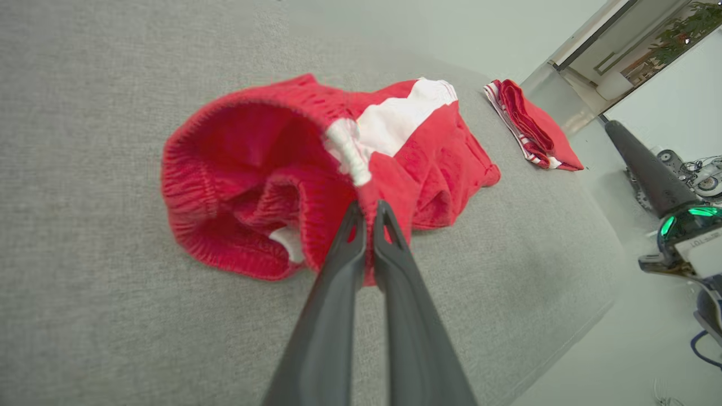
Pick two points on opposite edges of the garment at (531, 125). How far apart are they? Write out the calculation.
Real span ≈ 16.8 cm
Edges: (504, 81), (558, 168)
Apparent span = √((558 - 504)² + (168 - 81)²) = 102 px
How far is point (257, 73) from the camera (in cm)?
22.5
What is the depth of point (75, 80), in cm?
15.1
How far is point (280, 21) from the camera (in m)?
0.292
